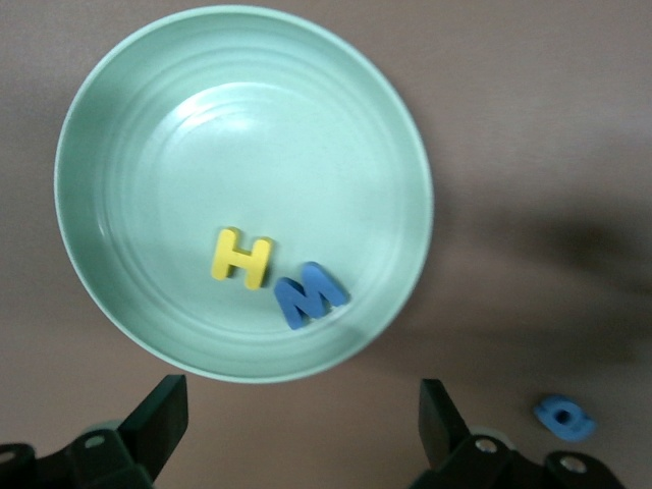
Is the spot at pixel (x=45, y=417) further away from the camera than the spot at pixel (x=519, y=292)? (Y/N) Y
How far from the camera would you say the spot at pixel (x=268, y=146) is (inches)? Just the number. 8.6
Find the depth of the spot at pixel (x=630, y=396). I need it in inches. Just the number. 10.0
